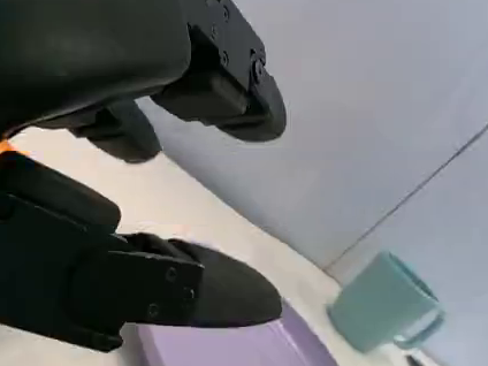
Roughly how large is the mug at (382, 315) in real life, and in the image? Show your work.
True size ≈ 11.1 cm
Opposite edges: (353, 346), (420, 278)
Size in pixels = √((420 − 353)² + (346 − 278)²) = 95 px
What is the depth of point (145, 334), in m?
0.25
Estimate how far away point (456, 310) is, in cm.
64.1
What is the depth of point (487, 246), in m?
0.60
